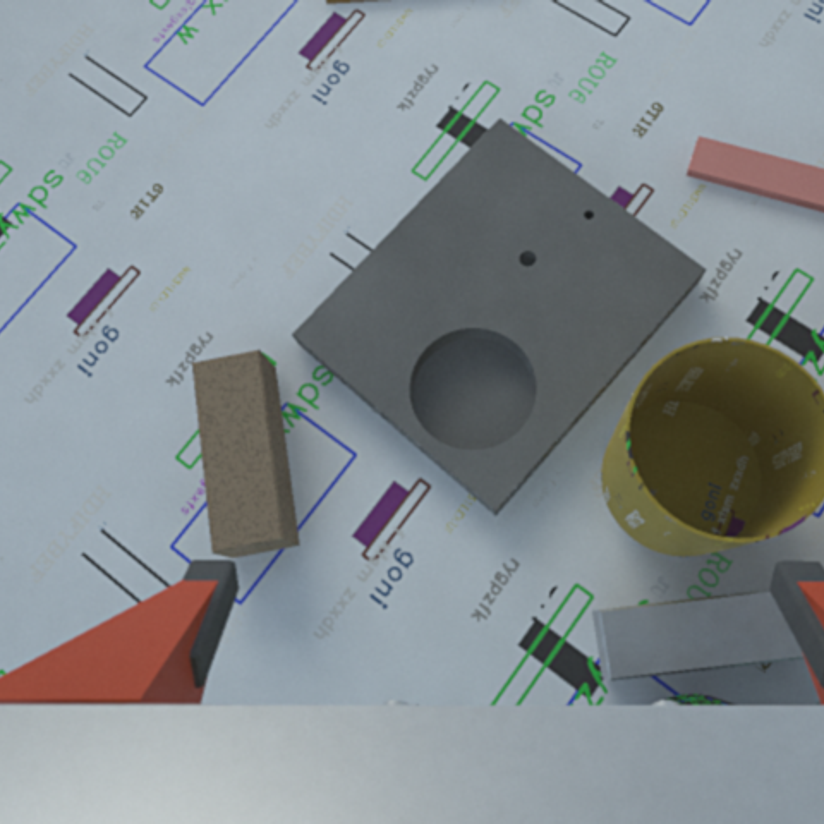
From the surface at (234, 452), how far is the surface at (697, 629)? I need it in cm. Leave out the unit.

17.4

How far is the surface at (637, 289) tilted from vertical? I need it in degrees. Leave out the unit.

90

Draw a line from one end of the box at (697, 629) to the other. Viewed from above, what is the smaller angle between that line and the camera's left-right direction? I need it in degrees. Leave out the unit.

6

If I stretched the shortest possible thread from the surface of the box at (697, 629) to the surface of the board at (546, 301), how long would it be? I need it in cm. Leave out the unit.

4.9

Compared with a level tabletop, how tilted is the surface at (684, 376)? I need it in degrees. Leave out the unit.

89

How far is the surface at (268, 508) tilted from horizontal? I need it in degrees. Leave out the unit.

2

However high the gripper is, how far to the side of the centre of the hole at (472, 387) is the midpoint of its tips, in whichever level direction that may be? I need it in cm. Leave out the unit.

7.8

